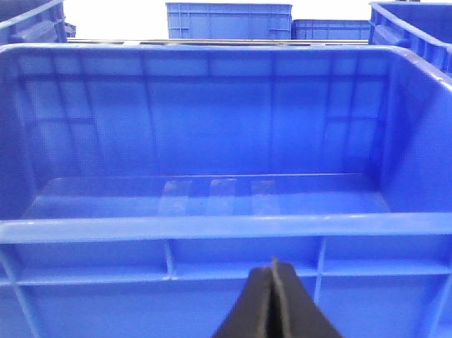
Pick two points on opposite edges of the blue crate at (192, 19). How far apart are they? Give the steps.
Physical size ≈ 42.1 cm
Opposite edges: (167, 20), (290, 22)
Apparent size = √((290 - 167)² + (22 - 20)²) = 123 px
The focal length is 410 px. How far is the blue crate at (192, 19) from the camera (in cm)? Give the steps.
Depth = focal length · physical size / apparent size = 410 · 42.1 / 123 = 140.3 cm
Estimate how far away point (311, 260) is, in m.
0.19
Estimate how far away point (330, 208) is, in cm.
46.8
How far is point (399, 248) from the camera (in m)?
0.19
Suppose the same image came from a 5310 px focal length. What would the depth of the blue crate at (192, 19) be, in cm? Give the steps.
Depth = focal length · physical size / apparent size = 5310 · 42.1 / 123 = 1817.5 cm
